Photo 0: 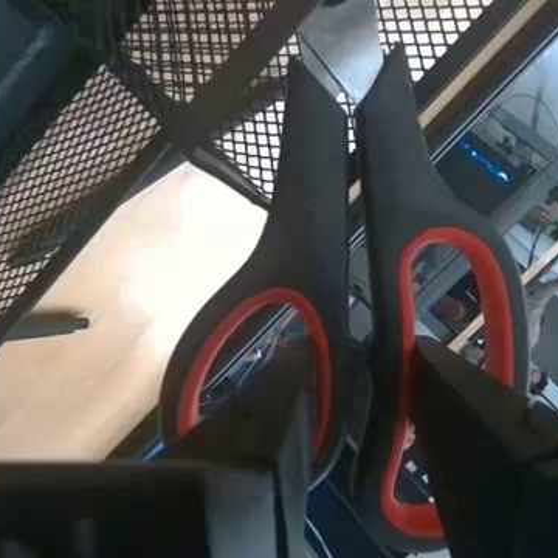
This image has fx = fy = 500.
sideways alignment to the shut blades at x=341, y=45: Left: 2 millimetres
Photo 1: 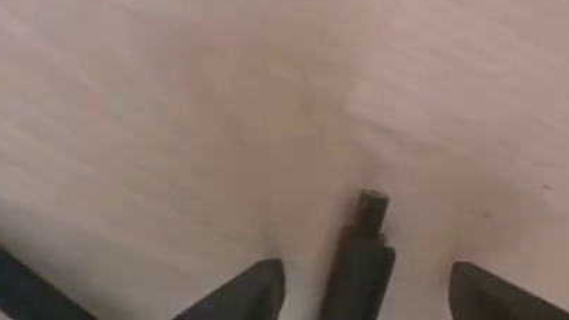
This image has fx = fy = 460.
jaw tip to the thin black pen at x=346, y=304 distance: 10 millimetres
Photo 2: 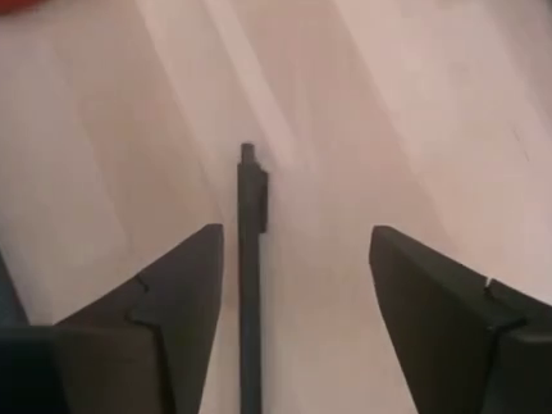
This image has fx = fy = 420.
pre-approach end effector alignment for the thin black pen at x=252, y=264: Left: 12 millimetres / down: 47 millimetres
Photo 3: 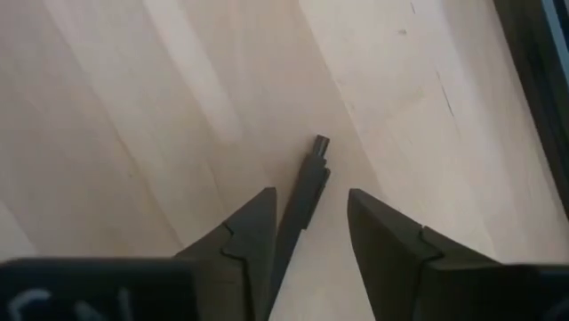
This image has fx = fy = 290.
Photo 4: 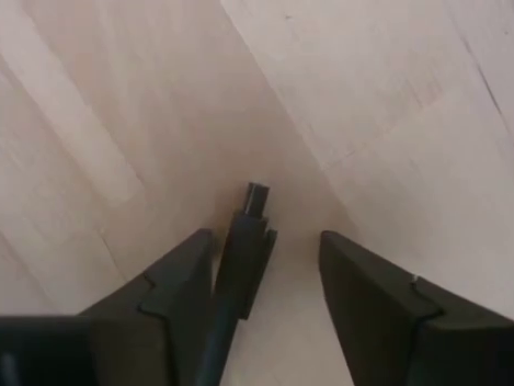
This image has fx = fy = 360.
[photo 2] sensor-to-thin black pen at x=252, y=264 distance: 194 millimetres
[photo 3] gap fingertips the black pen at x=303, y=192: 23 millimetres
